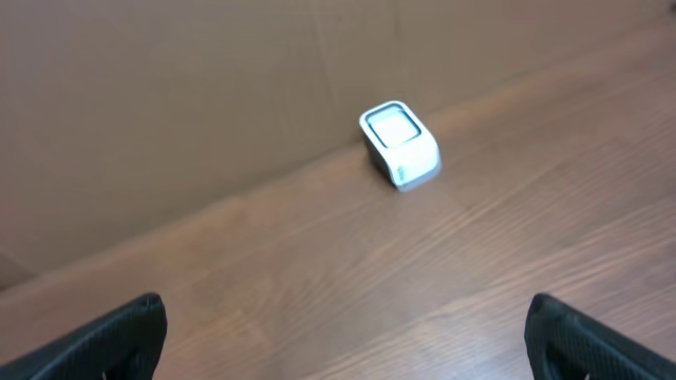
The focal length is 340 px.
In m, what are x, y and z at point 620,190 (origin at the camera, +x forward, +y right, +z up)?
(0.472, 0.391, 0.001)

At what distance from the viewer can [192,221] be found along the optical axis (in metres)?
0.632

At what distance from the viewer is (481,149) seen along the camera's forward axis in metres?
0.598

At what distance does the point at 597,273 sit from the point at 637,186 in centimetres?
16.9

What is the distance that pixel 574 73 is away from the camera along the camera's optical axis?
0.699 m

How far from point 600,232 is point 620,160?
0.499 ft

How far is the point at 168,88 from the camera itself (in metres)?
0.534

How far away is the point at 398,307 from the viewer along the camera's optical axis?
1.388ft

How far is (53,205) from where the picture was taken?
588mm

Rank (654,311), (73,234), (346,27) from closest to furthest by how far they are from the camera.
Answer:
(654,311) < (346,27) < (73,234)

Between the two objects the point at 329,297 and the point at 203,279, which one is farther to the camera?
the point at 203,279

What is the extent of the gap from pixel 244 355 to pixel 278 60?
0.439m

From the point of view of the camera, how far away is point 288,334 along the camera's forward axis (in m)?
0.430

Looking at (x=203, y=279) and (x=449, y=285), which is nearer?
(x=449, y=285)

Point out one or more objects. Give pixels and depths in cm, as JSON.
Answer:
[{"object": "scanner", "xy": [399, 143], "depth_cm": 55.4}]

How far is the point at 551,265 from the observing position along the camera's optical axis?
0.417 metres

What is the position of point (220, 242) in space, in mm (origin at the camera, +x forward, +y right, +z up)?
(576, -201, -86)

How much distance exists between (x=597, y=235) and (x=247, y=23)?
56.5cm
